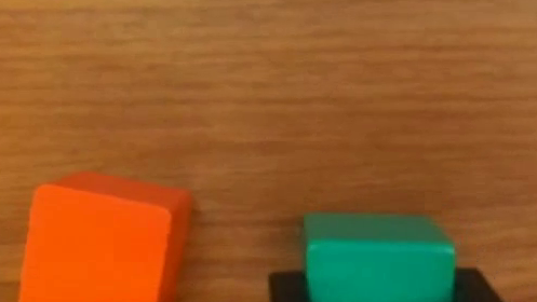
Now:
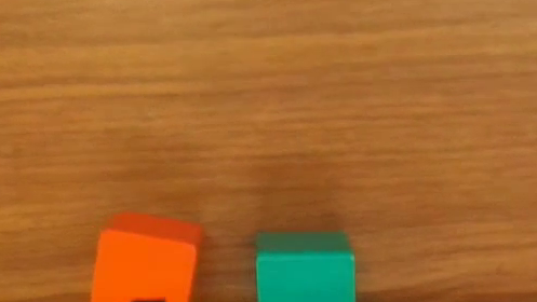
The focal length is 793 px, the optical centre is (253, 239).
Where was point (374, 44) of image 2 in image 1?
out of view
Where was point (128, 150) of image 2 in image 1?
[90, 86]
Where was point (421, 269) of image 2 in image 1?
[496, 269]
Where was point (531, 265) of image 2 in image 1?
out of view
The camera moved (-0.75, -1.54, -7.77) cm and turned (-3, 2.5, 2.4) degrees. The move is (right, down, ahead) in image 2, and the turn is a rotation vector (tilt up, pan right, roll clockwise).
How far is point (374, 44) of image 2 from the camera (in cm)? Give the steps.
Same point in image 1: out of view, so can't triangulate
Depth ≈ 25.4 cm
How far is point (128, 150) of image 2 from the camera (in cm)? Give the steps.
Same point in image 1: (90, 86)
Lens distortion: small
Corrected for the turn = (90, 86) rotated by (3, -2.5, -2.4) degrees = (44, 49)
Parallax in y = 49 - 150 = -101 px
Pixels from centre = 49 - 239 = -190 px
Depth = (focal length · move down - pixels from centre · move ahead) / parallax = (793 · (-1.54) - (-190) · (-7.77)) / (-101) = (-1221.22 - 1476.3) / (-101) = -2697.52 / (-101) = 26.7 cm
